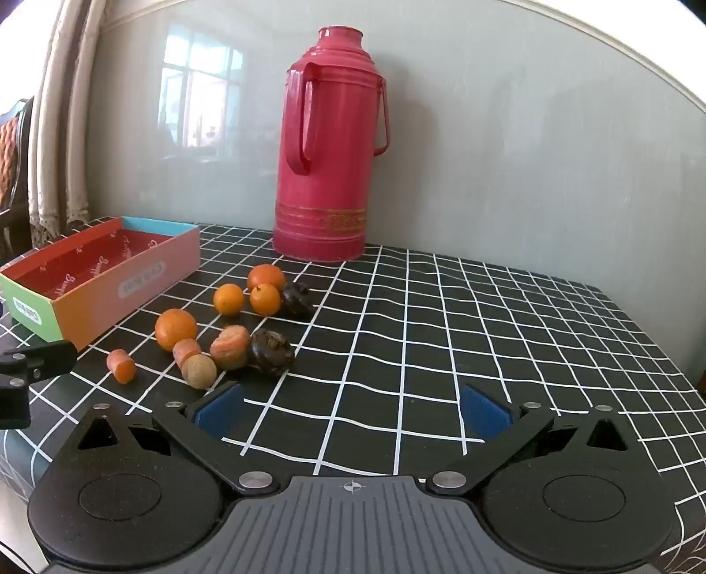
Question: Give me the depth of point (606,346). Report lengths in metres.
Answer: roughly 0.346 metres

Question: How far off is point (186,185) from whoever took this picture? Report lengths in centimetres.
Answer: roughly 60.5 centimetres

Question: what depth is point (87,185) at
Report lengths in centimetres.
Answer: roughly 62.3 centimetres

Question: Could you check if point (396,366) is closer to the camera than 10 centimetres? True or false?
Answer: false

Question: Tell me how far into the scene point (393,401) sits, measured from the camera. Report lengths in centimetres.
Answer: roughly 24.0 centimetres

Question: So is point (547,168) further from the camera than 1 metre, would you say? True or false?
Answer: false

